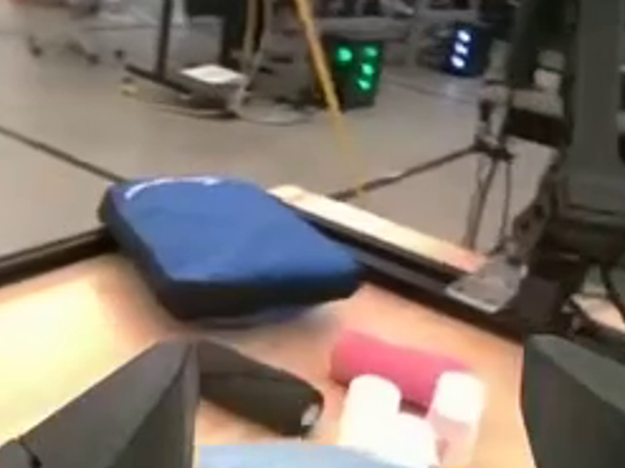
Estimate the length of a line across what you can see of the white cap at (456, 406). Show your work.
Actual size ≈ 6.4 cm
Endpoints: (456, 373), (456, 466)
Apparent size = 466 - 373 = 93 px
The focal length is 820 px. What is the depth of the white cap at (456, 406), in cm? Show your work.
Distance = focal length · actual size / apparent size = 820 · 6.4 / 93 = 56.4 cm
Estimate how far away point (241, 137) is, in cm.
437.6
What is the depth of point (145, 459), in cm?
7.9
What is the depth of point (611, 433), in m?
0.08
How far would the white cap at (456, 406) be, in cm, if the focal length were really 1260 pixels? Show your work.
Distance = focal length · actual size / apparent size = 1260 · 6.4 / 93 = 86.7 cm
